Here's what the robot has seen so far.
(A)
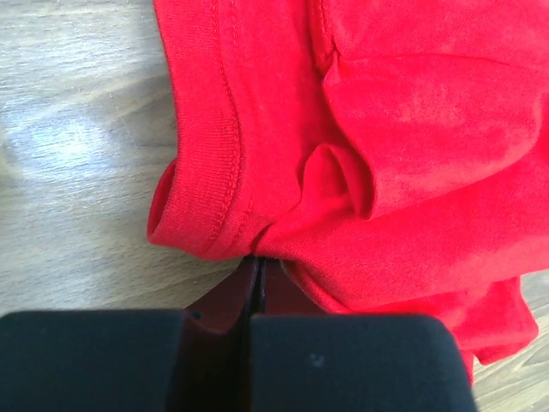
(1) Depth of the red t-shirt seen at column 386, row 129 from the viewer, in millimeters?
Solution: 123
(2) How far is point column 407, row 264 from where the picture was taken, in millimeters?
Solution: 127
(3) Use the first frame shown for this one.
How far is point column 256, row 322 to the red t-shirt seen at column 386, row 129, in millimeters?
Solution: 108
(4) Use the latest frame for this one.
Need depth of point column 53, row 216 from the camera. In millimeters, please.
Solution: 123
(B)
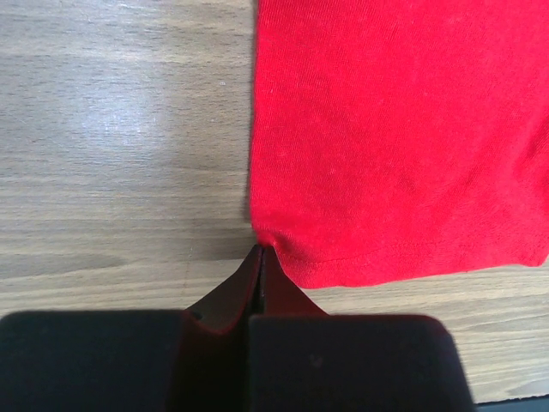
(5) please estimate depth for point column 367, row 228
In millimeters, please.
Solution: 148
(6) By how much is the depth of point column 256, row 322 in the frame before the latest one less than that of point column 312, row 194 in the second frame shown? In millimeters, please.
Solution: 102
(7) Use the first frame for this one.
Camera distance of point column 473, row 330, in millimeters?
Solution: 164
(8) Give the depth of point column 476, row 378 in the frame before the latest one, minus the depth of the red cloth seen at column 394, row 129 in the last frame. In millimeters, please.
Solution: 106
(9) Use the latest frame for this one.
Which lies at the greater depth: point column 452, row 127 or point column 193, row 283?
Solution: point column 193, row 283
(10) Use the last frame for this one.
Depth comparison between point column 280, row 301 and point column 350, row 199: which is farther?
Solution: point column 350, row 199
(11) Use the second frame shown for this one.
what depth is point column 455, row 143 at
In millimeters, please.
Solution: 133
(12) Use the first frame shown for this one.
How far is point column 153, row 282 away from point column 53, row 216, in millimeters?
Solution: 45
